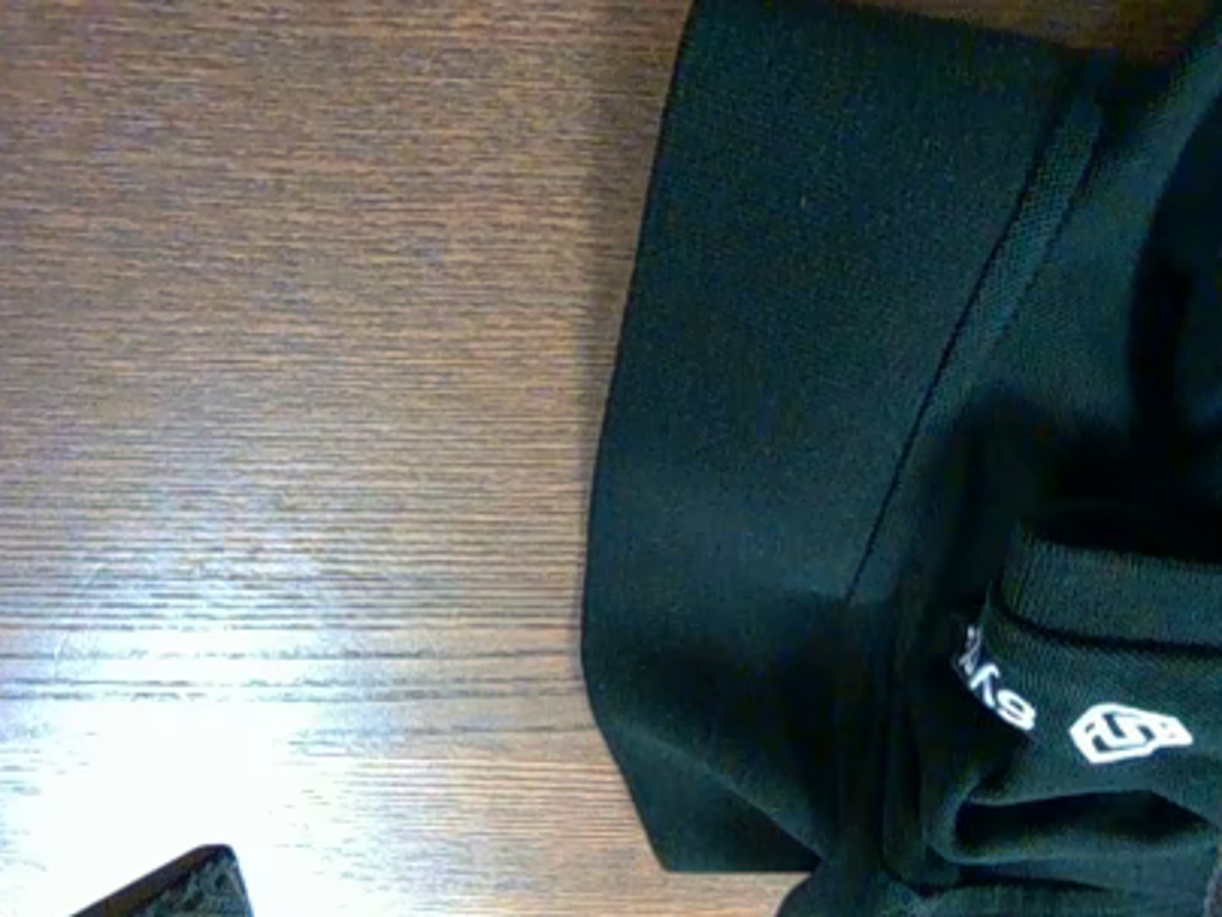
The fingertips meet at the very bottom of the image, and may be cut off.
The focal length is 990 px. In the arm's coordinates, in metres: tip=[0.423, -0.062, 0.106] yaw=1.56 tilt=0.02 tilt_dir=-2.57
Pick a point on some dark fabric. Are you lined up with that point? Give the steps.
Dark fabric: pixel (1159, 367)
Spot straight below the gripper: (739, 505)
Gap right in the picture: about 0.071 m
Gap up in the picture: about 0.029 m
Picture right, in the arm's axes = (cos(yaw), sin(yaw)) = (cos(1.56), sin(1.56)) = (0.011, 1.000)
Picture up, in the arm's axes = (-sin(yaw), cos(yaw)) = (-1.000, 0.011)
Move = gap right * picture right + gap up * picture up = 0.071 * (0.011, 1.000) + 0.029 * (-1.000, 0.011) = (-0.028, 0.071) m
Target = tip + move = (0.423, -0.062) + (-0.028, 0.071) = (0.395, 0.009) m
Distance to move = sqrt((-0.028)^2 + 0.071^2) = 0.076 m
Lined up (within 0.02 m)? 0.076 >= 0.02, so no
